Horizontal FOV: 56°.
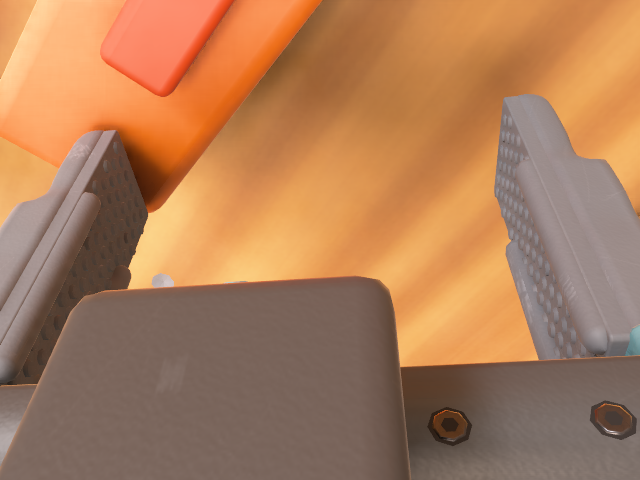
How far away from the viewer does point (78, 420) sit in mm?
47

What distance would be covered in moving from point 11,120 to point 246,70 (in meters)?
0.06

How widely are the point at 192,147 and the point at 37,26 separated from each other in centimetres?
4.5

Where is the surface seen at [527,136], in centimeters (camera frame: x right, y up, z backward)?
(4.5, 2.2, -12.9)

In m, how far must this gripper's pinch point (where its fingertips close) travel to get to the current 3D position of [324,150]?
0.06

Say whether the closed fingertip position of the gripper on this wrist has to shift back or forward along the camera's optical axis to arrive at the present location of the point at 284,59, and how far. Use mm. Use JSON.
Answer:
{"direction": "forward", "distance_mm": 38}

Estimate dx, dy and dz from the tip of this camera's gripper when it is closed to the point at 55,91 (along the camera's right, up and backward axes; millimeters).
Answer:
(-63, 16, 8)

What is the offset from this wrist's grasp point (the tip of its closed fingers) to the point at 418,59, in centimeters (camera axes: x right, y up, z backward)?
(3.4, 3.7, -3.7)

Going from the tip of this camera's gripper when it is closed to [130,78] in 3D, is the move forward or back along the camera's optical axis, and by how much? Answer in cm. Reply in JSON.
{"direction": "back", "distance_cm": 2.2}

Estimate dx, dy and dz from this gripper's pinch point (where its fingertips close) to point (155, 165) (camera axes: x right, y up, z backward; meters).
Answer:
(-0.042, -0.001, -0.006)

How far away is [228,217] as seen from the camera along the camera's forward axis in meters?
0.24

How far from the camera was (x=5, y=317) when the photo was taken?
0.10 m

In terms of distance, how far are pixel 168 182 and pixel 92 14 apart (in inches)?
1.88

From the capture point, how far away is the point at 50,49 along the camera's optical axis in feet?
0.46

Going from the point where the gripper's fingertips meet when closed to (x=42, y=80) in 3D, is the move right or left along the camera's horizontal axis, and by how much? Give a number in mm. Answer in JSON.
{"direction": "left", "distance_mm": 66}

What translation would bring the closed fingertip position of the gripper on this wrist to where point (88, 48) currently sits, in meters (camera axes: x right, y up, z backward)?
(-0.052, 0.024, 0.016)

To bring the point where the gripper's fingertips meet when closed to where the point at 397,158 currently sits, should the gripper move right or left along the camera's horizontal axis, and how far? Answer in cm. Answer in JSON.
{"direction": "right", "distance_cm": 3.0}

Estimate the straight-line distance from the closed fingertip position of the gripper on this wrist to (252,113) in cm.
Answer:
6.0

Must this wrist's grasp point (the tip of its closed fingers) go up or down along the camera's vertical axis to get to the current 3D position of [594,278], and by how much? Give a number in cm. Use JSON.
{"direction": "down", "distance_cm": 2.7}

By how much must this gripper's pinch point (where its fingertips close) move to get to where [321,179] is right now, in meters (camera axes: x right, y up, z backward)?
(0.003, 0.002, -0.069)
